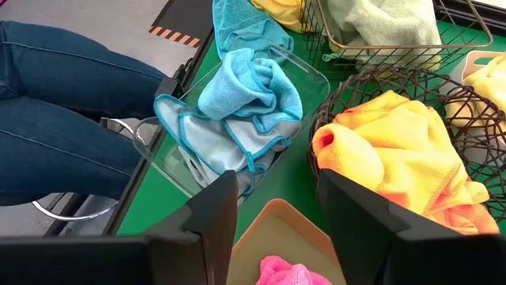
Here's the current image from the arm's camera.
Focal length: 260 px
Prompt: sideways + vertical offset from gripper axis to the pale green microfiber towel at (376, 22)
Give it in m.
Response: 0.19m to the right, 0.09m up

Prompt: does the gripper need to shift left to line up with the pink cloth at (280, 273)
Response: no

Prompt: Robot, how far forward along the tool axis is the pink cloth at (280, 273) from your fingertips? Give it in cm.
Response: 16cm

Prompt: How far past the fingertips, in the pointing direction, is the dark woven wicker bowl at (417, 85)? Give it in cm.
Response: 32cm

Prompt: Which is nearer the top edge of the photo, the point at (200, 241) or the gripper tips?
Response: the gripper tips

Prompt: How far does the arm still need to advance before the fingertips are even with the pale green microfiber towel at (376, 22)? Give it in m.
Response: 0.35m

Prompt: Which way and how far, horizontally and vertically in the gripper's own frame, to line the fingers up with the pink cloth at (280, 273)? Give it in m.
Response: 0.03m to the right, 0.22m down

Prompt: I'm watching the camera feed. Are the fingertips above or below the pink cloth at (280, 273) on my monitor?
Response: above

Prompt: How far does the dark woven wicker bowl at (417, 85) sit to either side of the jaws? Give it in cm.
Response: 26cm to the right

